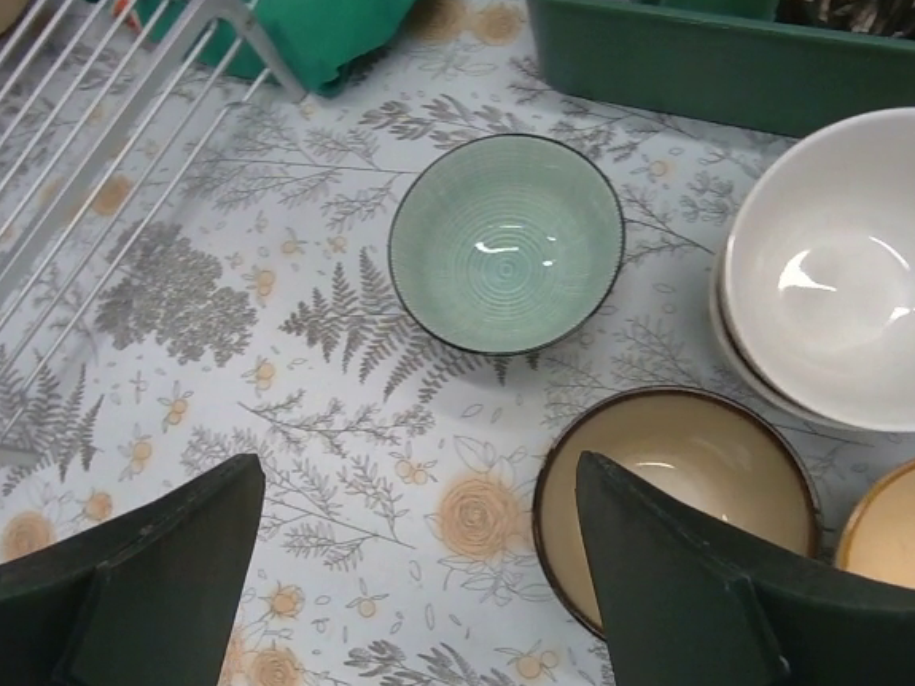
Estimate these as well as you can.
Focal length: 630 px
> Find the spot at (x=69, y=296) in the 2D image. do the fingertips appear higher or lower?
lower
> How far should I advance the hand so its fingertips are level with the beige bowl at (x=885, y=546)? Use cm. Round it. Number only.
4
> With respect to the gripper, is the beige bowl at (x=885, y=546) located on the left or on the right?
right
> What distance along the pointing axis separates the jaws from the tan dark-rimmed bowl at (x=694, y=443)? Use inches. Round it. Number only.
3
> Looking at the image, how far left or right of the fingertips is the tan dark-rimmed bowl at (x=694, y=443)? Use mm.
124 to the right
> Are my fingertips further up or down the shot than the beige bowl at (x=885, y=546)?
up
